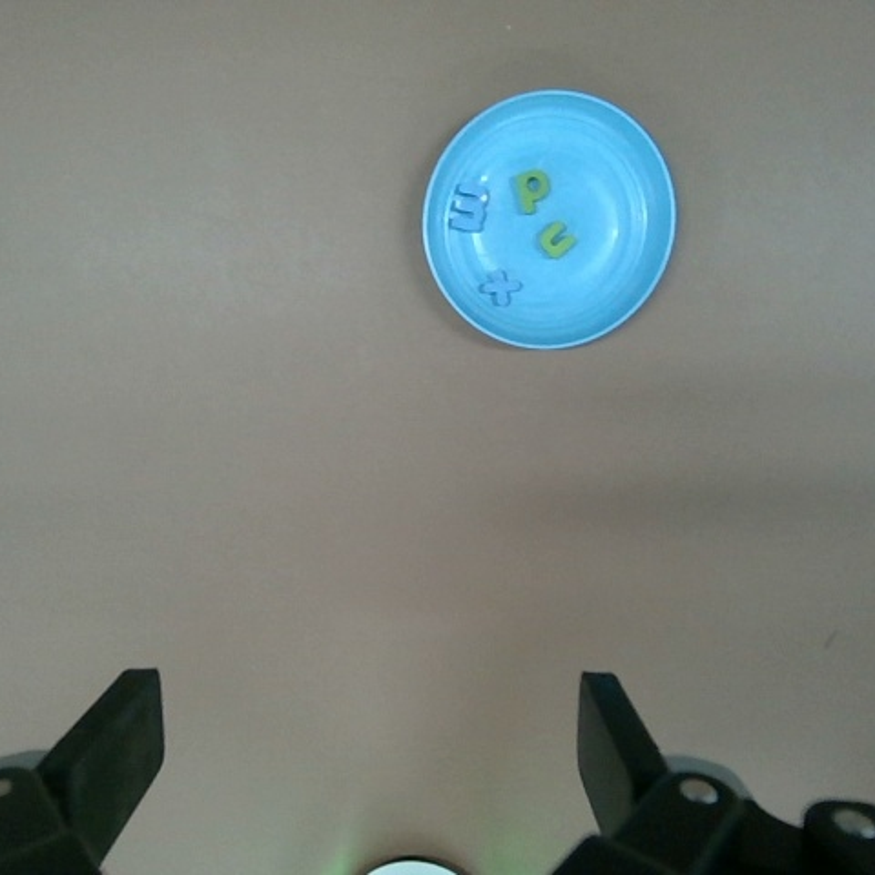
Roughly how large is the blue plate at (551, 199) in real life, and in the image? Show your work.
Real span: about 19.9 cm
Edges: (549, 92), (549, 347)
Span in pixels = 347 - 92 = 255 px
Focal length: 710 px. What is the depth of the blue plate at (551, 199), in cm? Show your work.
Distance from the camera = focal length * real span / span in pixels = 710 * 19.9 / 255 = 55.4 cm
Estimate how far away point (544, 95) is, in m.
0.547
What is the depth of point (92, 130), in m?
0.595
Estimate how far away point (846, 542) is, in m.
0.626
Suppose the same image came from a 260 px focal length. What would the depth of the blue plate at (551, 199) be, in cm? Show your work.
Distance from the camera = focal length * real span / span in pixels = 260 * 19.9 / 255 = 20.3 cm
